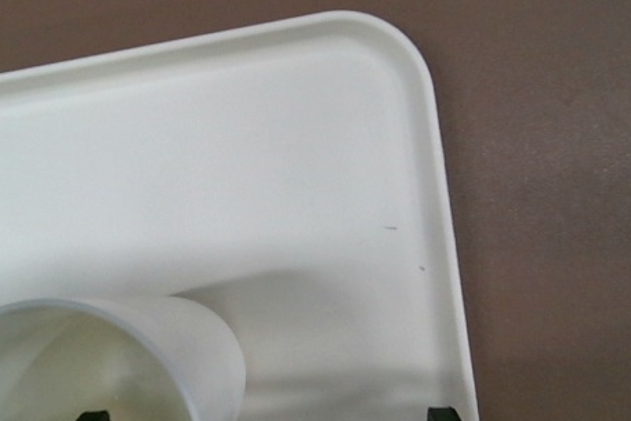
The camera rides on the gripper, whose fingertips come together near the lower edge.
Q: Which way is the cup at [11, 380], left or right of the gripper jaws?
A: left
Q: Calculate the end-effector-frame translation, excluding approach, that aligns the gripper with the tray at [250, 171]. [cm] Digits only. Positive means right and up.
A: [-0.9, +7.4]
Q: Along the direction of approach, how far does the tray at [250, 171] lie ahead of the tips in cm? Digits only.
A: 4.8
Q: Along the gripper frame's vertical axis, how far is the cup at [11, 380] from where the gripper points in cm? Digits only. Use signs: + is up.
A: +0.9
